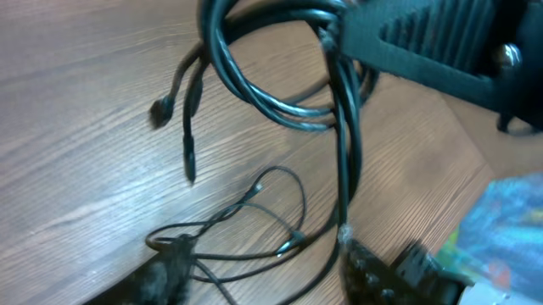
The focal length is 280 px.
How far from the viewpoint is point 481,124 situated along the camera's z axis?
0.752 metres

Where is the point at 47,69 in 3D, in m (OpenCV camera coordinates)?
(-0.336, -0.125, 0.407)

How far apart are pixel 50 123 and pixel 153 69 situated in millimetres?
172

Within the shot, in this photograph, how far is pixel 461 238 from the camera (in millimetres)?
962

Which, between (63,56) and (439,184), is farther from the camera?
(439,184)

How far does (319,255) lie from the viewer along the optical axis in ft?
1.583

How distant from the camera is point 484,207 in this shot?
854mm

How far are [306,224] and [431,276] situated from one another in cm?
20.1

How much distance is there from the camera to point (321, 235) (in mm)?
497

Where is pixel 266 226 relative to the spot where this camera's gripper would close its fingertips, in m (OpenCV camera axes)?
(-0.009, 0.090, 0.367)

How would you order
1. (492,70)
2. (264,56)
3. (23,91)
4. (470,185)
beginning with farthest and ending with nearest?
(470,185), (264,56), (23,91), (492,70)

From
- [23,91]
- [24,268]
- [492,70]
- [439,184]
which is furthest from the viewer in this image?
[439,184]

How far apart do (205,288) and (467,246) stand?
967mm

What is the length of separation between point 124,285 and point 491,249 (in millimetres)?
1149

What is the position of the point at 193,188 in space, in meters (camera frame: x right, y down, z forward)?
(-0.124, 0.056, 0.435)

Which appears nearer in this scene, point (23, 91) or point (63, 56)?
point (23, 91)

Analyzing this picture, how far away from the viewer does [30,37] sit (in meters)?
0.412

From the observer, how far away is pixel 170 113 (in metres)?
0.459

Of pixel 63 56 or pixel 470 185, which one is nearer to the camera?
pixel 63 56

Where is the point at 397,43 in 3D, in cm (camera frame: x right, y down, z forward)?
(4.8, -4.2, 10.6)

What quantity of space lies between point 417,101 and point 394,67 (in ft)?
2.376

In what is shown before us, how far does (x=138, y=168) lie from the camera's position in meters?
0.413

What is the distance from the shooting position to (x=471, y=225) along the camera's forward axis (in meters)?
0.911

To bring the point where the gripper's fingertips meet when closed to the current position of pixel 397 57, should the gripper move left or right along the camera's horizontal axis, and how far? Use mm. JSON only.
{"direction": "right", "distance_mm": 50}

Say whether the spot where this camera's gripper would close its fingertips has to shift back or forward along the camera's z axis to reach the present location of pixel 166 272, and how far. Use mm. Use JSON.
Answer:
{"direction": "back", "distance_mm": 26}

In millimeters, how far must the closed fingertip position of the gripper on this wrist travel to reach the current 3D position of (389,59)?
85

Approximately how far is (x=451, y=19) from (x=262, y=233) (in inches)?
15.95
